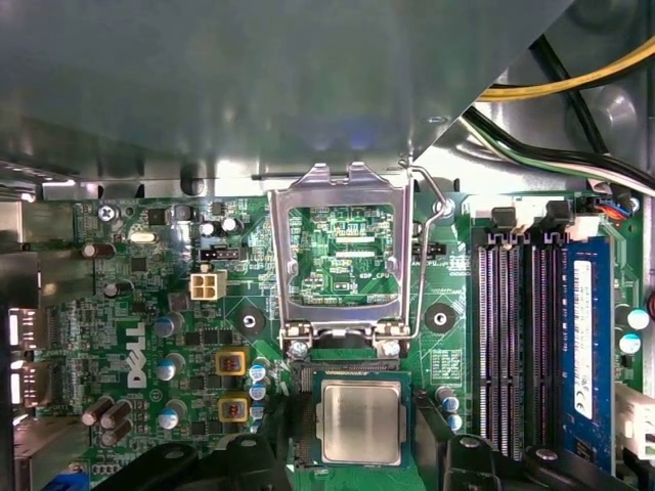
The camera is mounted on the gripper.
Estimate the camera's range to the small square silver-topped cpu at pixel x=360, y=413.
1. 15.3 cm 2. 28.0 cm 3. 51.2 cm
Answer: 1
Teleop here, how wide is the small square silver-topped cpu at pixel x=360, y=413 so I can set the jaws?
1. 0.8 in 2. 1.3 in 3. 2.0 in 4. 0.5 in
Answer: 2
